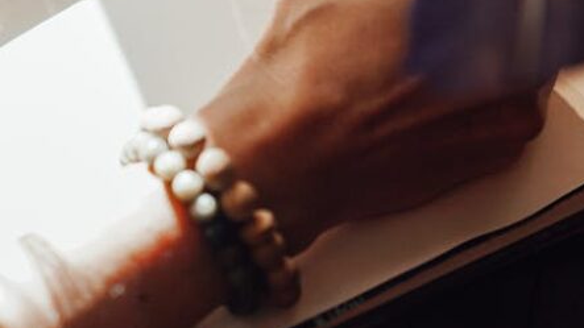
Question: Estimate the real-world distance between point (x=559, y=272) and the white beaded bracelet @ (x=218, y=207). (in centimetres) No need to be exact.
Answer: ~10 centimetres

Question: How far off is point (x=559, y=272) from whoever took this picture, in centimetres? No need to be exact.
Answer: ~62 centimetres

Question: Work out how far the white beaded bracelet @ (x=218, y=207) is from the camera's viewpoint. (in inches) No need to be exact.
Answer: ~24 inches

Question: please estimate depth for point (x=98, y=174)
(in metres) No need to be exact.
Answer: ~0.62 metres

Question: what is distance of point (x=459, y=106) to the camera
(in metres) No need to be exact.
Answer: ~0.61 metres

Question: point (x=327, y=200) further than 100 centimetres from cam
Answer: no

